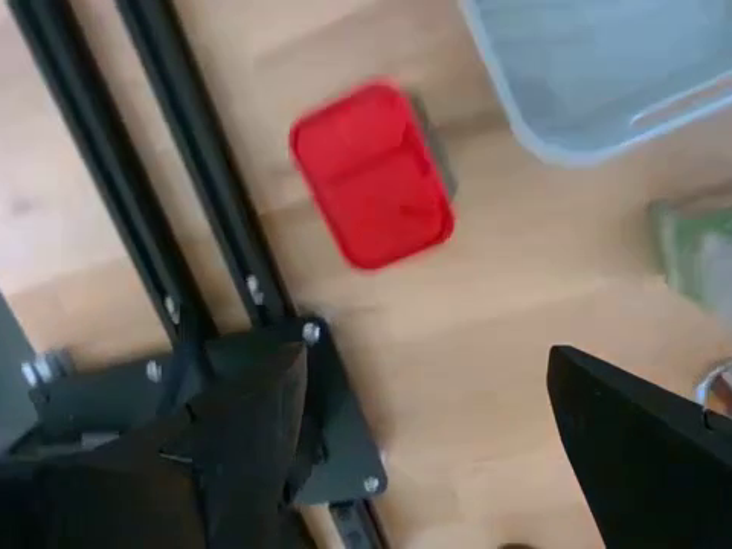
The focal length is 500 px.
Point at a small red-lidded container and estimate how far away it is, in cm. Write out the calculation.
Pixel: (372, 176)
Edges: (339, 97), (417, 254)
Size in the image = sqrt((417 - 339)^2 + (254 - 97)^2) = 175 px
Actual size ≈ 6.6 cm
Depth = focal length * actual size / size in the image = 500 * 6.6 / 175 = 18.9 cm
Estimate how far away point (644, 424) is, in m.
0.072
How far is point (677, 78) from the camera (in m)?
0.228
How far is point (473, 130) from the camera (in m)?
0.251
